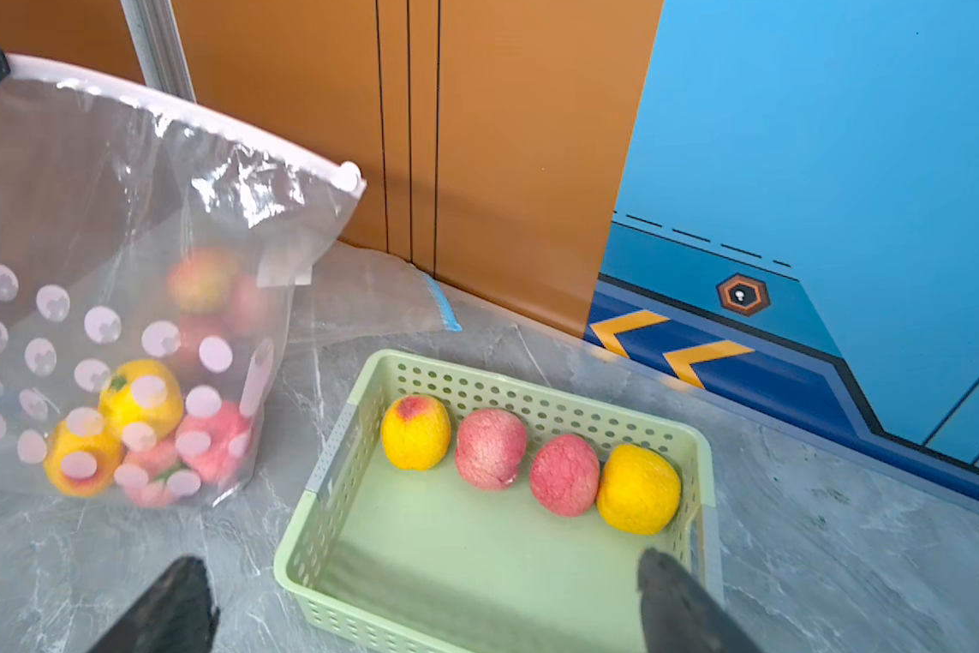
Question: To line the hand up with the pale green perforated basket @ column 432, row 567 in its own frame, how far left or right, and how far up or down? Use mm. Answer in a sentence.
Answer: Go 5 millimetres right and 336 millimetres down.

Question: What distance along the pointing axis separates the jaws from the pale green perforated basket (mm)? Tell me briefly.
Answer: Approx. 256 millimetres.

